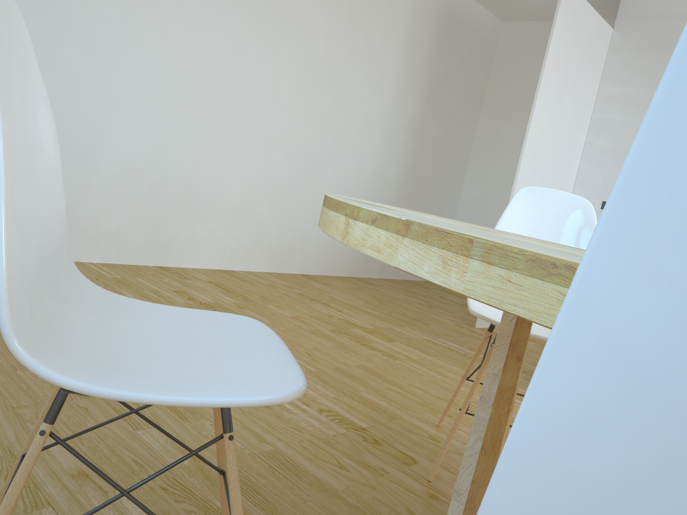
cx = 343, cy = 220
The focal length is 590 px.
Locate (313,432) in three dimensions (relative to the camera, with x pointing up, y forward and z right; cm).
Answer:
(-64, 180, -9)

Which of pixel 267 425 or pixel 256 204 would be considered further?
pixel 256 204

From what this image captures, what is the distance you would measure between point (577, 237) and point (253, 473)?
1.28m

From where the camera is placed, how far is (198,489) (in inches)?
53.5

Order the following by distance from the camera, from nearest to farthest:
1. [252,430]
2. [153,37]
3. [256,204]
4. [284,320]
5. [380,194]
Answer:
[252,430], [284,320], [153,37], [256,204], [380,194]

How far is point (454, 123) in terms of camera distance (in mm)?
5722

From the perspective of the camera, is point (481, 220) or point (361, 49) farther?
point (481, 220)

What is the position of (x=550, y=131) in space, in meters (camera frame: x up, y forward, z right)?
(0.63, 4.20, 1.47)

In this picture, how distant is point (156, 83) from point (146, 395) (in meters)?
3.08

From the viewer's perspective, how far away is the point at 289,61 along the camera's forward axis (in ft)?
13.5

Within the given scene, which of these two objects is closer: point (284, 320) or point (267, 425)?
point (267, 425)

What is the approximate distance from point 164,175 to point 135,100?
48cm

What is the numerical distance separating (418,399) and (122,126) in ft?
7.30

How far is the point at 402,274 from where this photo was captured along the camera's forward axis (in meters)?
5.61

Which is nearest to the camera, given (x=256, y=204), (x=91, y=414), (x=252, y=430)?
(x=91, y=414)

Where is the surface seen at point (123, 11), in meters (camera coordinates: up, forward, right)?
(1.14, 3.22, -1.20)

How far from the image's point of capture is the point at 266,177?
4.18 metres

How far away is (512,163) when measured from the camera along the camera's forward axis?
573 cm

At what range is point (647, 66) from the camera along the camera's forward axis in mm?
4434

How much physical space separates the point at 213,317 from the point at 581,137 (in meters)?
4.20

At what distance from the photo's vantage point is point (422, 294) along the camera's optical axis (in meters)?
4.99

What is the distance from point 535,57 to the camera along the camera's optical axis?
18.7ft

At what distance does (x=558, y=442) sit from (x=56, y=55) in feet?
11.0
